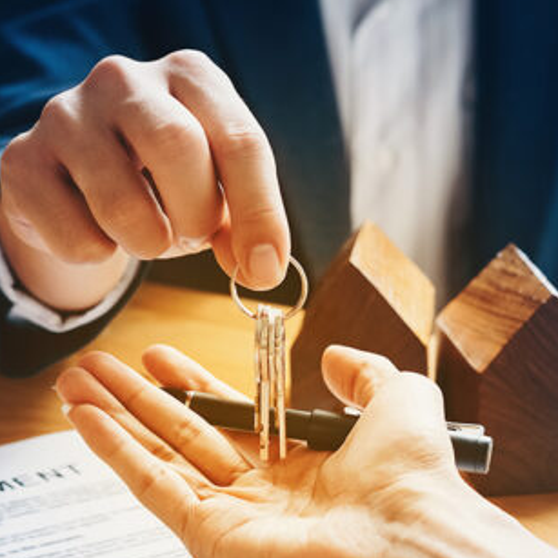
[request] Do you know how wide the keyring loop is (inches)? Format: JSON
[reply] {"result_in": 1.1}
[request] What length does the set of keys have (inches)? Format: JSON
[reply] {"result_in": 2.9}
